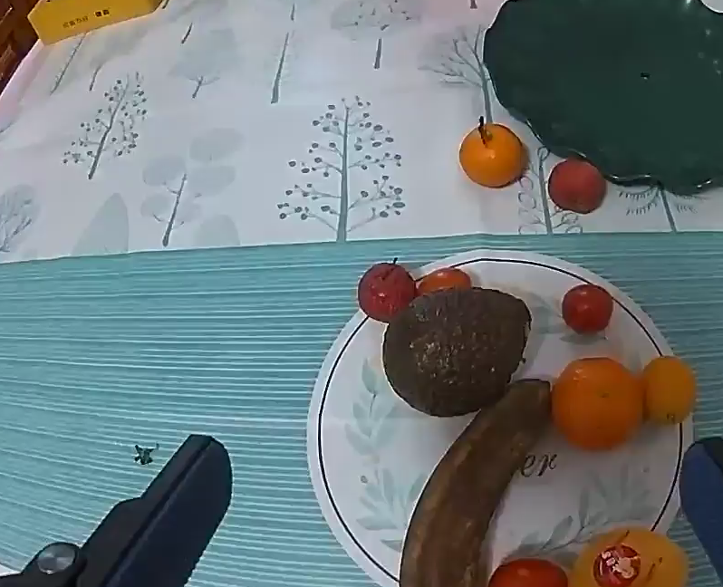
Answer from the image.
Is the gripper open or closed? The gripper is open, with its two jaws well apart.
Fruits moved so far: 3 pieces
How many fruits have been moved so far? 3 pieces
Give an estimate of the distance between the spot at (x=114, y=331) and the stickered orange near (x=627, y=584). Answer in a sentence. My estimate is 33.0 cm.
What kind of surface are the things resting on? They are on a table covered with a white tree-patterned cloth and a striped teal one.
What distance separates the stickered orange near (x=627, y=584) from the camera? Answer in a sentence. I'd estimate 18.4 cm.
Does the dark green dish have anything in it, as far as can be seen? No, the part of it in view is empty.
